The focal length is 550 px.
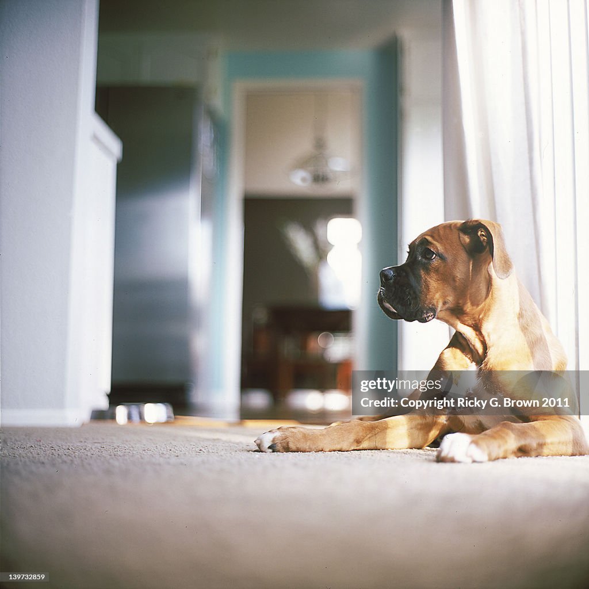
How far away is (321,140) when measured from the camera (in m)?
4.08

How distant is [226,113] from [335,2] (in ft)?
6.83

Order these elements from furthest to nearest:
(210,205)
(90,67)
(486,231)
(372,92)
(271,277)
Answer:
(271,277), (210,205), (372,92), (90,67), (486,231)

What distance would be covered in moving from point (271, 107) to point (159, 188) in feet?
5.80

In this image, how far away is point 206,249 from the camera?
9.52 ft

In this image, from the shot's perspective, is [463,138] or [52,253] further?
[52,253]

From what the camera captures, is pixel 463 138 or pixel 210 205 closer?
pixel 463 138

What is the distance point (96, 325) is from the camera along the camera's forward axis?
1.41m

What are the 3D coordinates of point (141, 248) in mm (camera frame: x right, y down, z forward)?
(-623, -187, 2246)

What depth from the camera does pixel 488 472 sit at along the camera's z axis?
66 centimetres

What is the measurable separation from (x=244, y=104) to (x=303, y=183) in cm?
87

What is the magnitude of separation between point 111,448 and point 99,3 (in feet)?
3.17

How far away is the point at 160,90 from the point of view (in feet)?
8.20

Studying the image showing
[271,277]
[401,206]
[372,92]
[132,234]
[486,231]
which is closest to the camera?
[486,231]

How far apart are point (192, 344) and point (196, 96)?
118 centimetres

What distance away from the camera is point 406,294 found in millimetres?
884

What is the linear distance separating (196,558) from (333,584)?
6.5 inches

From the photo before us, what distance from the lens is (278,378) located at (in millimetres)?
4934

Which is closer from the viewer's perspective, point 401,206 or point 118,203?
point 401,206

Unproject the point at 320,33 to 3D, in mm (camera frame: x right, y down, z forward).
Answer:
(66, -677, 1427)

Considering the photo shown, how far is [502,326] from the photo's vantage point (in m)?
0.84

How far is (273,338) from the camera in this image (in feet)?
17.2

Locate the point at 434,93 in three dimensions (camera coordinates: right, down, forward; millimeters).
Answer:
(265, -380, 1041)
